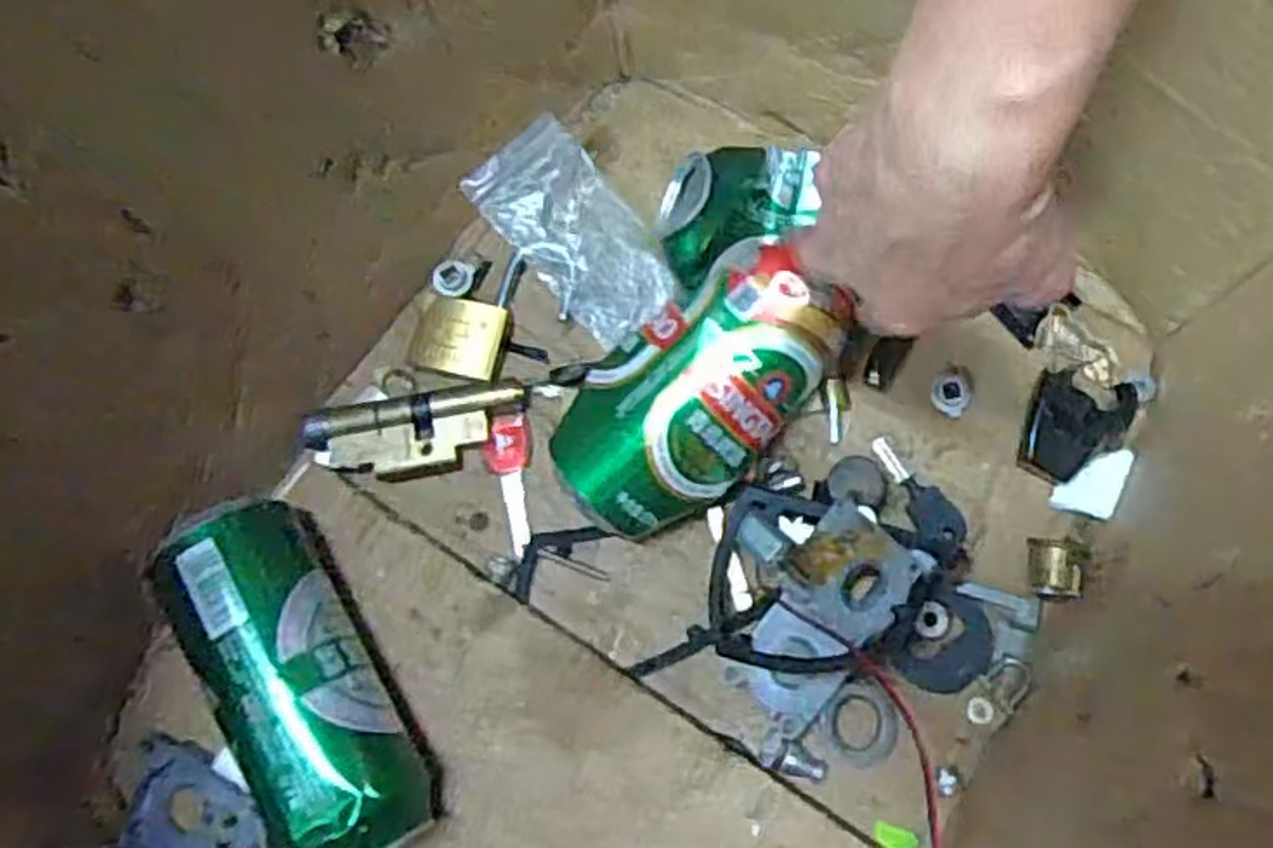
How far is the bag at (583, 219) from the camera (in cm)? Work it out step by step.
Endpoints: (502, 147), (644, 324)
Real size ≈ 12.4 cm
Size in the image = sqrt((644 - 502)^2 + (324 - 147)^2) = 227 px
Focal length ≈ 1000 px
Depth = focal length * real size / size in the image = 1000 * 12.4 / 227 = 54.6 cm
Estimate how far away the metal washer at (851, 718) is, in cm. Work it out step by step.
Endpoints: (859, 679), (859, 767)
Real size ≈ 4.1 cm
Size in the image = 767 - 679 = 88 px
Depth = focal length * real size / size in the image = 1000 * 4.1 / 88 = 46.6 cm
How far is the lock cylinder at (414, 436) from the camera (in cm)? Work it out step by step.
Endpoints: (302, 439), (526, 408)
Real size ≈ 11.7 cm
Size in the image = sqrt((526 - 302)^2 + (439 - 408)^2) = 226 px
Depth = focal length * real size / size in the image = 1000 * 11.7 / 226 = 51.8 cm
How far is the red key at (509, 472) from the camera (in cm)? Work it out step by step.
Endpoints: (512, 413), (513, 559)
Real size ≈ 7.6 cm
Size in the image = sqrt((513 - 512)^2 + (559 - 413)^2) = 146 px
Depth = focal length * real size / size in the image = 1000 * 7.6 / 146 = 52.1 cm
